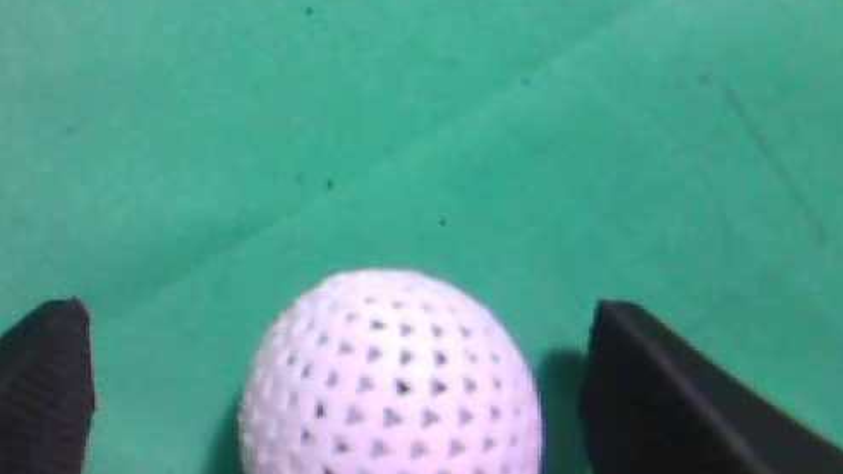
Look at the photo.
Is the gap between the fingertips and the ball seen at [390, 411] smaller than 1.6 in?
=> yes
